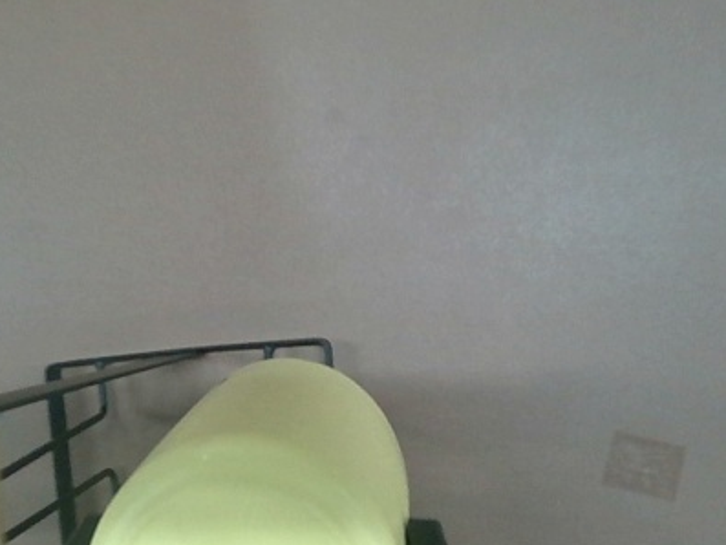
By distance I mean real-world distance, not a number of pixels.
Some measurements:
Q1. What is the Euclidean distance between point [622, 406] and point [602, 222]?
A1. 0.079 m

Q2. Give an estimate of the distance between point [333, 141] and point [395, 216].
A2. 0.044 m

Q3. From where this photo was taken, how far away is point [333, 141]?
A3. 0.318 m

